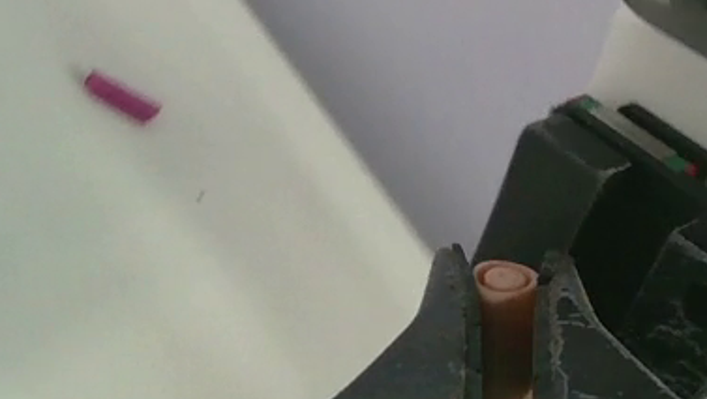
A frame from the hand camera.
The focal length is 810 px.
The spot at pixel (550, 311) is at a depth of 109 mm.
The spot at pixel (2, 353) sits 365 mm from the camera.
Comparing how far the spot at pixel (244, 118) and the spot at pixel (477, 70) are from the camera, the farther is the spot at pixel (477, 70).
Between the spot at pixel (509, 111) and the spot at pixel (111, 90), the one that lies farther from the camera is the spot at pixel (509, 111).
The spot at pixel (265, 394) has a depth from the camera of 443 mm.
